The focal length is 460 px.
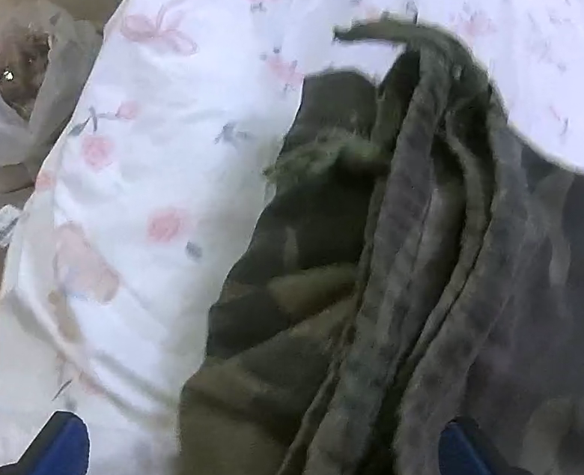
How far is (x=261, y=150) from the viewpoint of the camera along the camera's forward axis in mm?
238

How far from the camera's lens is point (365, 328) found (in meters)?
0.134

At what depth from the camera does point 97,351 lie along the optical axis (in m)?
0.174

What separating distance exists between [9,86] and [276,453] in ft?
2.212

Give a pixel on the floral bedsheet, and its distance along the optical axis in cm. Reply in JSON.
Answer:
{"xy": [185, 112], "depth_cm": 23.6}

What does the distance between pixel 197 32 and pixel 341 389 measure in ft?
0.744

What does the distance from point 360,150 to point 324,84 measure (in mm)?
56

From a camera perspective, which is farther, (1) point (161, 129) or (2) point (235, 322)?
(1) point (161, 129)

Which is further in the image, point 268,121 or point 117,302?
point 268,121

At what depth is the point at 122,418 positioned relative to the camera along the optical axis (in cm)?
16.5

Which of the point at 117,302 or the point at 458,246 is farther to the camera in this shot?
the point at 117,302

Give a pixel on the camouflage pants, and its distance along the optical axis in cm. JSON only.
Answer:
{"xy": [447, 337], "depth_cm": 14.0}

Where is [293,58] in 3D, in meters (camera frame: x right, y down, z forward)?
(0.002, -0.115, 0.282)

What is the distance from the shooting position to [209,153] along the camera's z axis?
228mm

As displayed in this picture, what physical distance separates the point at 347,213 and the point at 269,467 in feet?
0.304

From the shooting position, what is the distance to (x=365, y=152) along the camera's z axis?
0.547ft

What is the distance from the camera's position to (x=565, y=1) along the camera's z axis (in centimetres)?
46.5

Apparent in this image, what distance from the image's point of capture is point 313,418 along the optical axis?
0.130 m

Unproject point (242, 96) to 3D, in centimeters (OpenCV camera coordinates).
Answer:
(-2.7, -8.0, 25.2)
